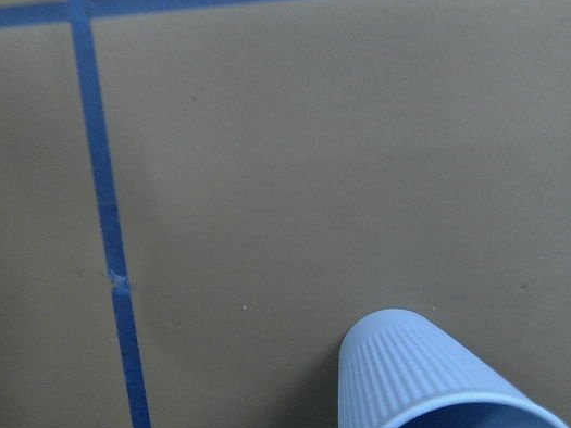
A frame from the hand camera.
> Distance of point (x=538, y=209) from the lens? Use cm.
~26.1 cm
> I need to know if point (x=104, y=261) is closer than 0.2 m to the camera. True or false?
False
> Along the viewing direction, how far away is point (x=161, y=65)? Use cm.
~24.3 cm
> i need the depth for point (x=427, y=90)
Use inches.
~9.8 in
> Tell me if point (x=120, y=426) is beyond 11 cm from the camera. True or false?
True
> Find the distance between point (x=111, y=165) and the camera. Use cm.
~25.1 cm
